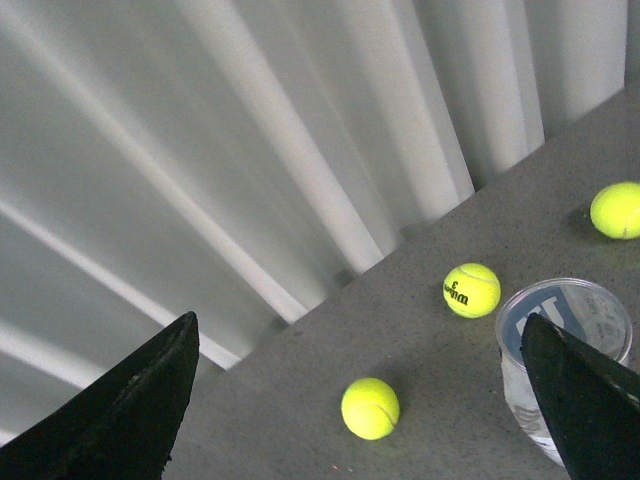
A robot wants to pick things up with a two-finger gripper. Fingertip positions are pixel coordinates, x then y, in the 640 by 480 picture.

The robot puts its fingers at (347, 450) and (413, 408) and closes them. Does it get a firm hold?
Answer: No

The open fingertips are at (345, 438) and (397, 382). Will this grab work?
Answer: Yes

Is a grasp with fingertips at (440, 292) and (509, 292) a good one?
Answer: Yes

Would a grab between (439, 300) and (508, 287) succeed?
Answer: Yes

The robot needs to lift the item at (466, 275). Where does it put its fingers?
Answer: [[439, 305], [508, 281]]

